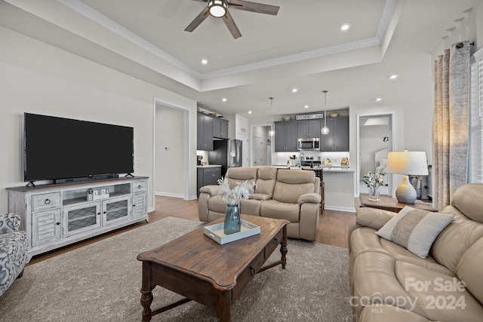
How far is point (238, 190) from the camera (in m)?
1.839
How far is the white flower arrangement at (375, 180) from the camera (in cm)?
268.6
